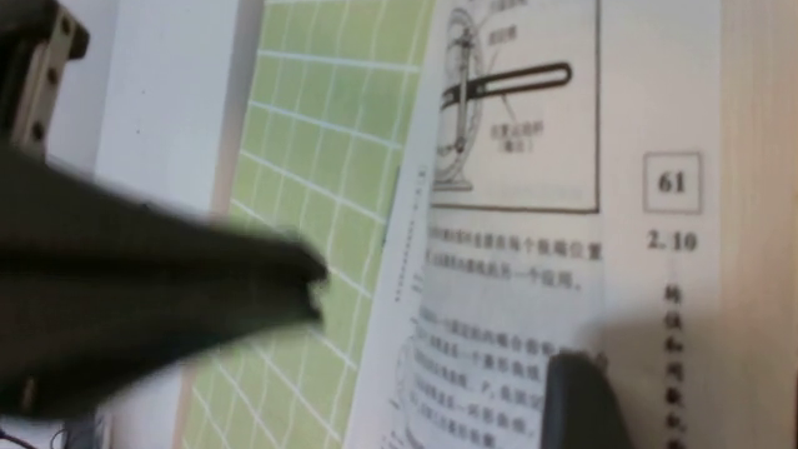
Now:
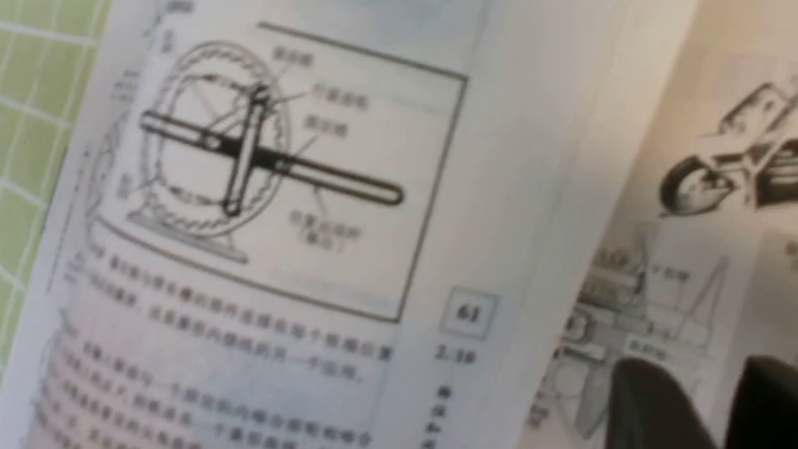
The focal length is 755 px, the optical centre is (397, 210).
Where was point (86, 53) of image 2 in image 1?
[408, 78]
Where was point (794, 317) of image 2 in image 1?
out of view
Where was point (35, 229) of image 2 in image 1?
[376, 242]
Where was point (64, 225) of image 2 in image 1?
[404, 238]
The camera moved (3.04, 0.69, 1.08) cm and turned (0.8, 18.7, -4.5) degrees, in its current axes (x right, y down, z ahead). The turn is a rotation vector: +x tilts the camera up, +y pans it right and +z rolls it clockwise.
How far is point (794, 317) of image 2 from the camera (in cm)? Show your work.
In image 1: out of view, so can't triangulate
Depth ≈ 14.0 cm
